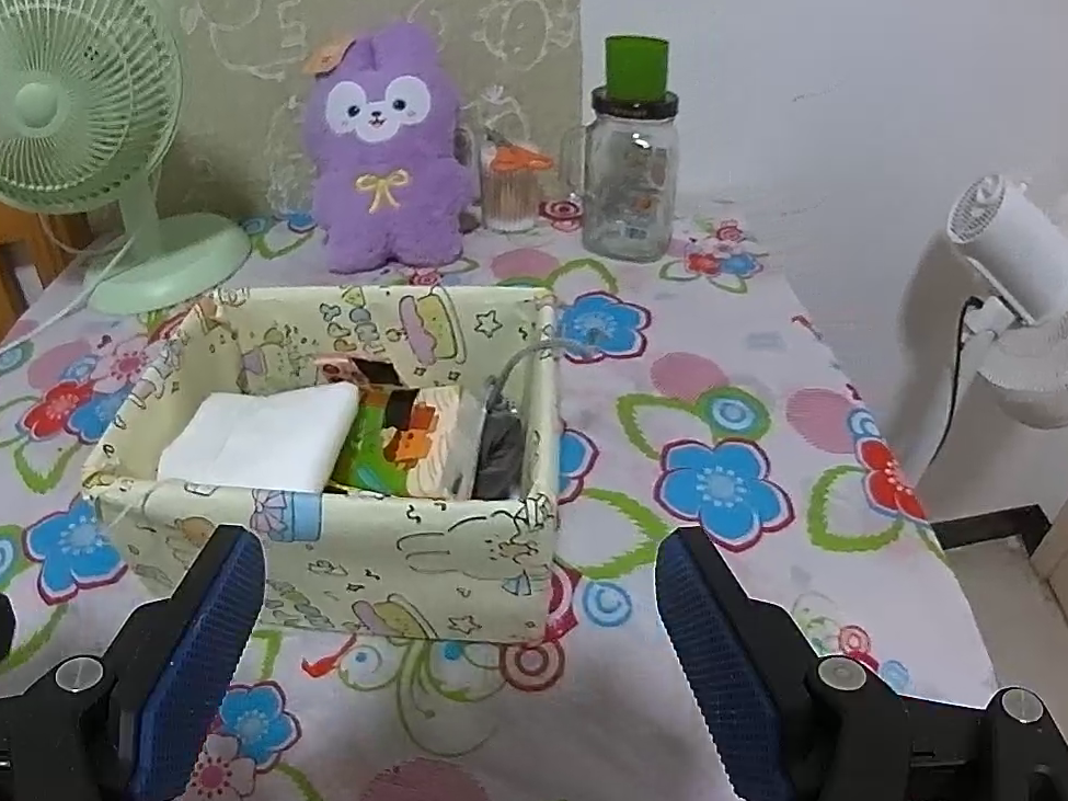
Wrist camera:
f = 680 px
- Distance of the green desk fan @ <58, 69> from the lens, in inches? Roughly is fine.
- ~15 inches
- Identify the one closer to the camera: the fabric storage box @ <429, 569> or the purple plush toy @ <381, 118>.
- the fabric storage box
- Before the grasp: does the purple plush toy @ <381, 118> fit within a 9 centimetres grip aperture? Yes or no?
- no
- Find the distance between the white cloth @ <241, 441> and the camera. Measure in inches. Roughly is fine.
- ~11 inches
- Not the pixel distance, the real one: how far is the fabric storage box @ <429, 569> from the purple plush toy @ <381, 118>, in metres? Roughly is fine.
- ~0.41 metres
